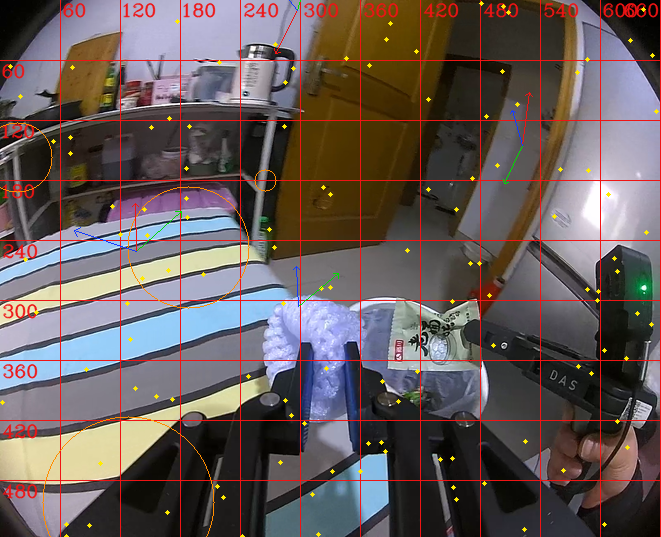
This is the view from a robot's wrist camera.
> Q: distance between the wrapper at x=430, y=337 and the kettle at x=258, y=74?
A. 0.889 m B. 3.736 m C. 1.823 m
A
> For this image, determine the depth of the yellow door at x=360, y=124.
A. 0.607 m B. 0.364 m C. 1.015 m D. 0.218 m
C
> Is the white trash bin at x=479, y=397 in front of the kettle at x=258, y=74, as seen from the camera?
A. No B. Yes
B
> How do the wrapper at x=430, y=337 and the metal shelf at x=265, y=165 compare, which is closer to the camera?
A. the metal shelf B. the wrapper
B
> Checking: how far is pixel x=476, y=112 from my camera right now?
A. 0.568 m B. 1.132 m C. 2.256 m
C
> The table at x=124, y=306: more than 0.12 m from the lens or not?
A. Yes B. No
A
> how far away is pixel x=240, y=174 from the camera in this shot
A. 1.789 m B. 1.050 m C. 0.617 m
B
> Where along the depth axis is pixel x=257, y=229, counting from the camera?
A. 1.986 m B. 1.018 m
B
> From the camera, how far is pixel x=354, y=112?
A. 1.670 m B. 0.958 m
B
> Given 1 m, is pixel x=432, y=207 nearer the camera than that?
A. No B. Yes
A
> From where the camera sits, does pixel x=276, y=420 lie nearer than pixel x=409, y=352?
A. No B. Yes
B
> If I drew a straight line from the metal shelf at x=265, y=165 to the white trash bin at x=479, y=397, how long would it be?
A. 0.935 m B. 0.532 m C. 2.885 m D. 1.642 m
A
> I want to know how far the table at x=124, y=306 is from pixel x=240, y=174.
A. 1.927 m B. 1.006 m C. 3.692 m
B
